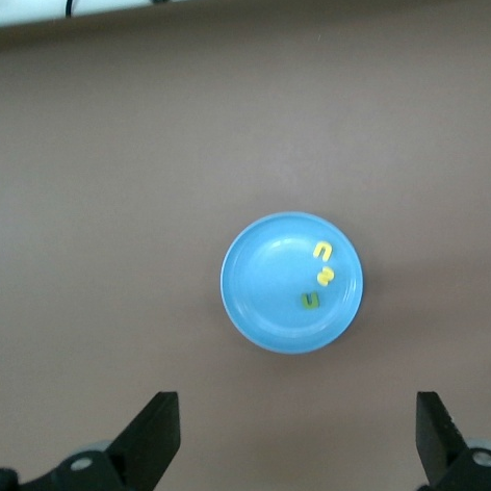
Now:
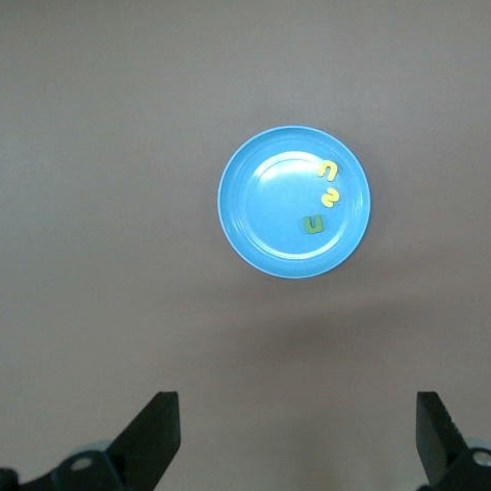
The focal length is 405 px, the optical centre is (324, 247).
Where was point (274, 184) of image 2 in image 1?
[272, 264]
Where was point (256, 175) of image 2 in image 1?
[256, 256]
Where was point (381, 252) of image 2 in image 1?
[374, 325]
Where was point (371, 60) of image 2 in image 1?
[361, 151]
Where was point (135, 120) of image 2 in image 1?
[145, 207]
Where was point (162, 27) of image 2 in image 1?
[170, 125]
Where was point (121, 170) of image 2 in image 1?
[130, 252]
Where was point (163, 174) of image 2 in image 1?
[170, 255]
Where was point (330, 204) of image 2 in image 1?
[325, 282]
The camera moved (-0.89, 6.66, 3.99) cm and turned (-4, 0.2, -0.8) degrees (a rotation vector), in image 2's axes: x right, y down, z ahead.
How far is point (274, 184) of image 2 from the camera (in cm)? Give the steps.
Match in image 1: (272, 264)
Lens distortion: small
With the camera's turn undone = (272, 264) rotated by (4, -0.2, 0.8) degrees = (271, 235)
Disparity in y = 235 - 184 = 51 px
Pixels from centre = 235 - 247 = -12 px
Depth = (focal length * move down - pixels from centre * move ahead) / disparity = (405 * 6.66 - (-12) * 3.99) / 51 = (2697.3 - (-47.88)) / 51 = 2745.18 / 51 = 53.8 cm
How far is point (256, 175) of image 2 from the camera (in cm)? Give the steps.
Match in image 1: (256, 256)
Lens distortion: small
With the camera's turn undone = (256, 256) rotated by (4, -0.2, 0.8) degrees = (255, 227)
Disparity in y = 227 - 175 = 52 px
Pixels from centre = 227 - 247 = -20 px
Depth = (focal length * move down - pixels from centre * move ahead) / disparity = (405 * 6.66 - (-20) * 3.99) / 52 = (2697.3 - (-79.8)) / 52 = 2777.1 / 52 = 53.4 cm
